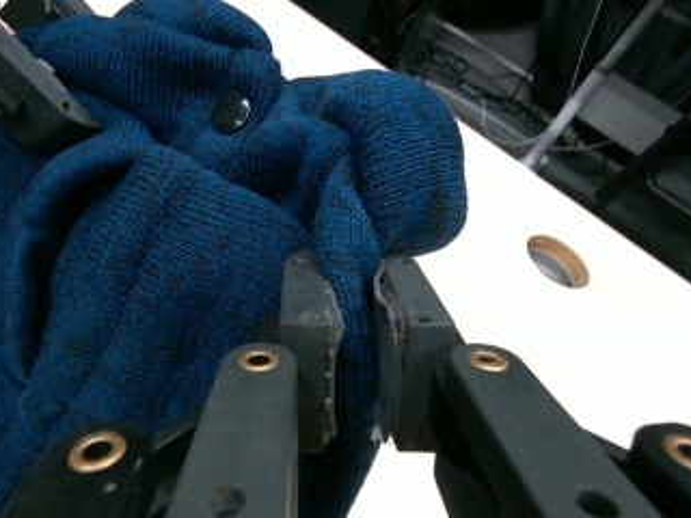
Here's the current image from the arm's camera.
Question: I want to know how far the surface at x=258, y=206 is from the surface at x=29, y=294. (in cm) Roughly is fine. Leave out the unit.
Answer: 7

Question: What's the depth to the surface at x=638, y=167, in cm? Roughly is fine. Leave out the unit.
Answer: 110

Question: Let me know the depth of the surface at x=594, y=365. (in cm) Roughly is fine. Leave out the unit.
Answer: 30

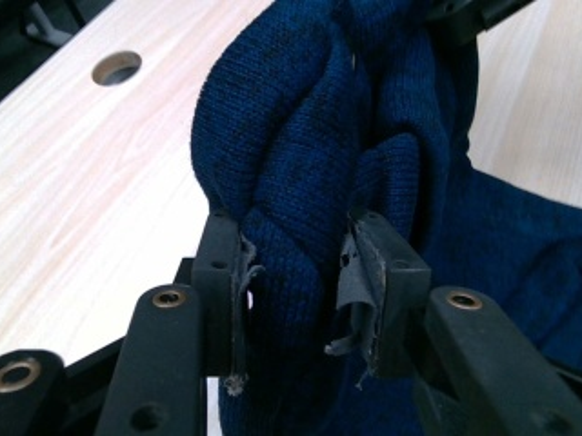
Question: I want to know how far the surface at x=308, y=162 is from the surface at x=11, y=322. (in cm) Roughly is fine. Leave out the unit.
Answer: 25

Question: What's the depth to the surface at x=375, y=104, in cm? Roughly is fine. Leave out the unit.
Answer: 13

Question: Let me know the depth of the surface at x=119, y=224. (in cm) Roughly is fine. Leave out the unit.
Answer: 27

